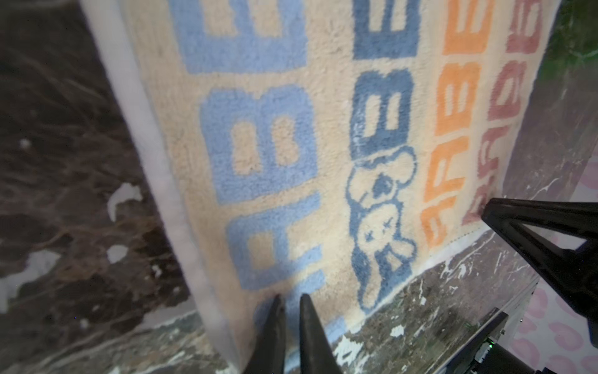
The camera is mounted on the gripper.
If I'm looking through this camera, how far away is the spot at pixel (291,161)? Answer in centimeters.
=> 8.2 cm
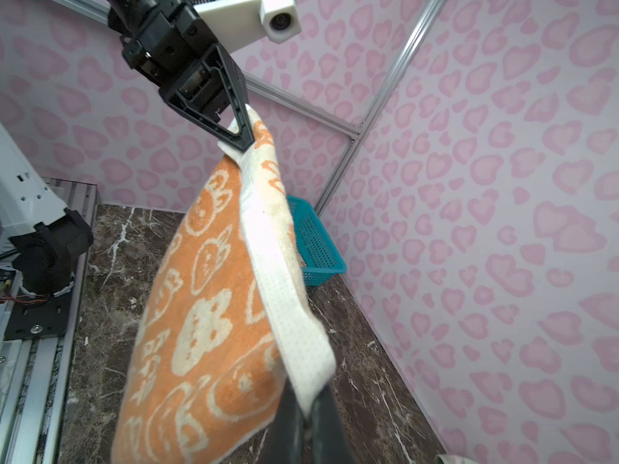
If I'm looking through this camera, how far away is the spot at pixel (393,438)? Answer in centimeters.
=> 57.6 cm
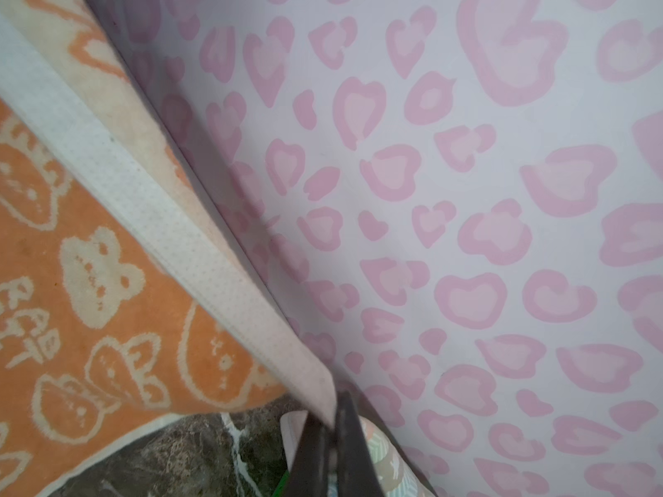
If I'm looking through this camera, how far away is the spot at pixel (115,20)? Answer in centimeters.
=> 37.9 cm
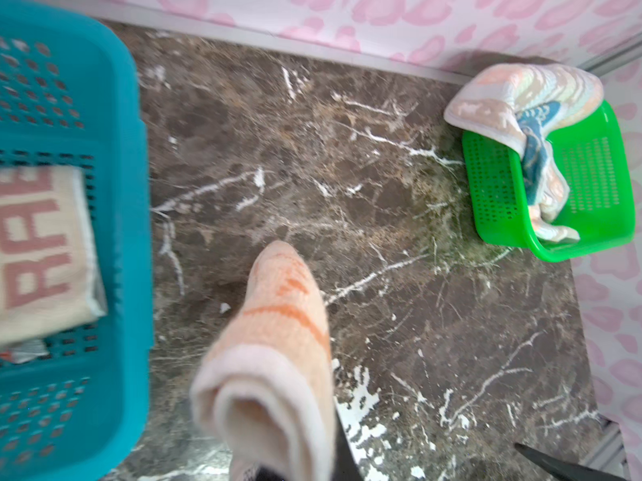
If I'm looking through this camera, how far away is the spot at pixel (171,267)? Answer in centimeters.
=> 26.2 cm
